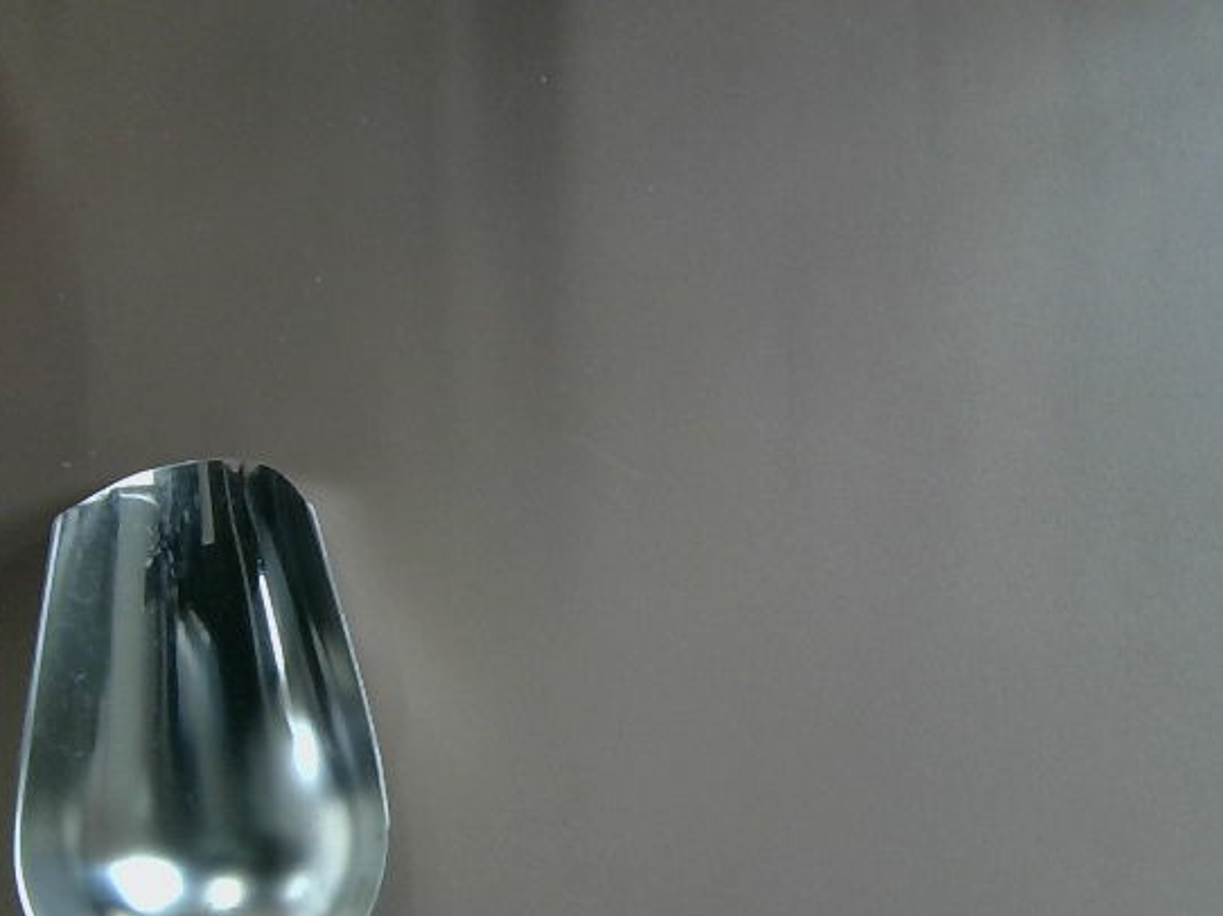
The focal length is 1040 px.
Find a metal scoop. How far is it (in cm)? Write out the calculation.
Position in the image: (199, 770)
Endpoints: (21, 753), (384, 788)
Apparent span = sqrt((384 - 21)^2 + (788 - 753)^2) = 365 px
Actual span ≈ 9.7 cm
Depth = focal length * actual span / apparent span = 1040 * 9.7 / 365 = 27.6 cm
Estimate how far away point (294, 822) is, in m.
0.283
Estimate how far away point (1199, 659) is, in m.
0.312
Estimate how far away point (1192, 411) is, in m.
0.302
